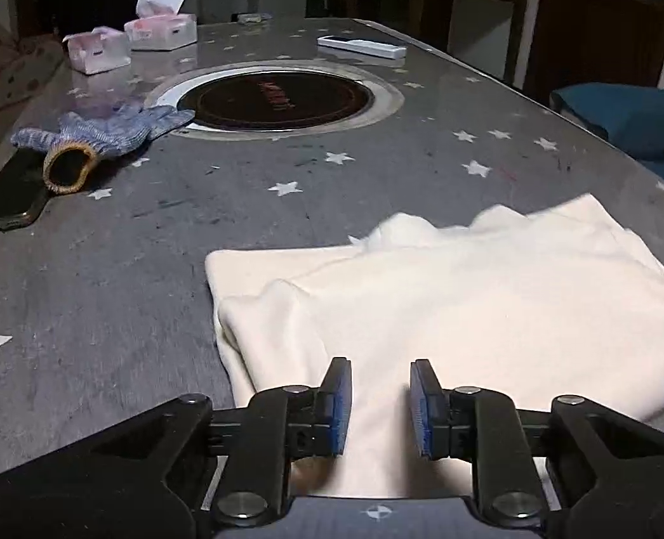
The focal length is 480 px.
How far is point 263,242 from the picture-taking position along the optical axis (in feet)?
0.971

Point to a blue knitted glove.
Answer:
[105, 133]

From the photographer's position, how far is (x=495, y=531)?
0.178ft

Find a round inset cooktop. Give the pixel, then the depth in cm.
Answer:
[280, 101], 53.1 cm

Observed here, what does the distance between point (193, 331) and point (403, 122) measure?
0.334 metres

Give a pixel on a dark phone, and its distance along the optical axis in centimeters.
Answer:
[7,196], 32.5 centimeters

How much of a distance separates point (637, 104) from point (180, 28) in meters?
1.244

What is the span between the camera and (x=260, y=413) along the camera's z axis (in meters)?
0.095

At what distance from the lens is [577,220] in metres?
0.285

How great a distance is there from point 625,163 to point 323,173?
33.1 centimetres

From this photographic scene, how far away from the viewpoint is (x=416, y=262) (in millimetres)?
245

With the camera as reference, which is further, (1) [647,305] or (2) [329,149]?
(2) [329,149]

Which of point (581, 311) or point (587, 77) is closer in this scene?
point (581, 311)

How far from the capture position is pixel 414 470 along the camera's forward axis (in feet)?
0.514

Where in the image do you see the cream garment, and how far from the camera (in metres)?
(473, 292), 0.227 metres

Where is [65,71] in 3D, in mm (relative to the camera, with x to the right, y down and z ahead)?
(-491, -347, 698)

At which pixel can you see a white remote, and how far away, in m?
(362, 47), 0.719 m

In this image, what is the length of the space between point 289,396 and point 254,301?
109 millimetres

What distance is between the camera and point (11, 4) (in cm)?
281.9

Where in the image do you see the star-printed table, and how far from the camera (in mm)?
[92,292], 254 mm

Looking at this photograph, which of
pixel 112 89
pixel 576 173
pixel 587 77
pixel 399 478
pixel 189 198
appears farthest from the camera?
pixel 587 77

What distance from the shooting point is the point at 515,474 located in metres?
0.068

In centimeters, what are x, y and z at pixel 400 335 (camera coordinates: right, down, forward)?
(3.0, 2.9, 20.5)
